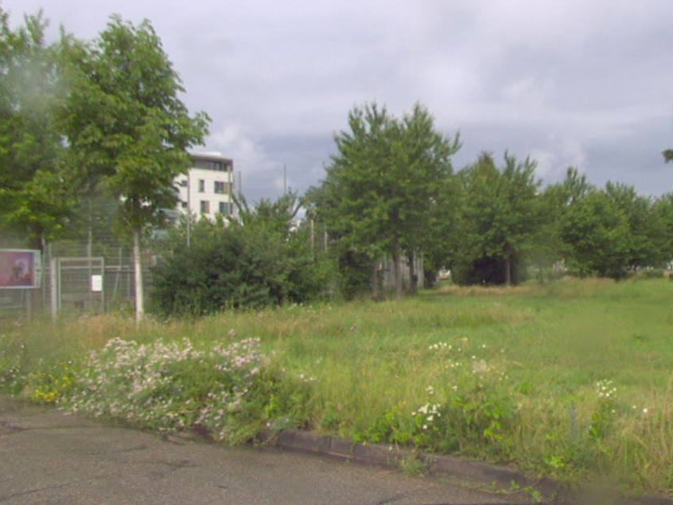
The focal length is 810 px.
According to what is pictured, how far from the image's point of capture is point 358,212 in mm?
36811

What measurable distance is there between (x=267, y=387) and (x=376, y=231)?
27372 mm

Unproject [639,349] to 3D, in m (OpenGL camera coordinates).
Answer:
(5.36, -1.65, -13.94)

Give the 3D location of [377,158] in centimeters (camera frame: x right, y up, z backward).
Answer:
(186, 407, -3597)

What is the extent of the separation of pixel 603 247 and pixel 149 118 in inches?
2165

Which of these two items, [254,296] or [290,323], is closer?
[290,323]

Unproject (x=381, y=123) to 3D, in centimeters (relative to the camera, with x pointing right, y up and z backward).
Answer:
(204, 557, -3596)

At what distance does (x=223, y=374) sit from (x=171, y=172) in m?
9.38

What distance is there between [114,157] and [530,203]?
37.5 m

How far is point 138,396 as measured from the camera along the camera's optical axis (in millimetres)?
9334

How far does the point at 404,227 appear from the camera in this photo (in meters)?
38.2

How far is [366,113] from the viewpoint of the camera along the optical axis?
121ft

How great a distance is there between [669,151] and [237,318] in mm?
17081

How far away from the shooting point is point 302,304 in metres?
22.5

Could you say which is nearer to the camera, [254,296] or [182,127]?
[182,127]

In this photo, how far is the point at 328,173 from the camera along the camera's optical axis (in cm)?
4473

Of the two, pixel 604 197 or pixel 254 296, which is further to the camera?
pixel 604 197

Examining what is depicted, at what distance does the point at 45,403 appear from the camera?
10366 mm

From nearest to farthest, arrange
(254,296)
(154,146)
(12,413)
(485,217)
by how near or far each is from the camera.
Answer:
(12,413) → (154,146) → (254,296) → (485,217)

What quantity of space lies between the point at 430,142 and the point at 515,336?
2022 centimetres

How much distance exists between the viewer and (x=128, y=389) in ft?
30.4

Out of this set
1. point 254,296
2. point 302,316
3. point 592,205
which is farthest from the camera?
point 592,205

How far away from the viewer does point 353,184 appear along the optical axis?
3611cm
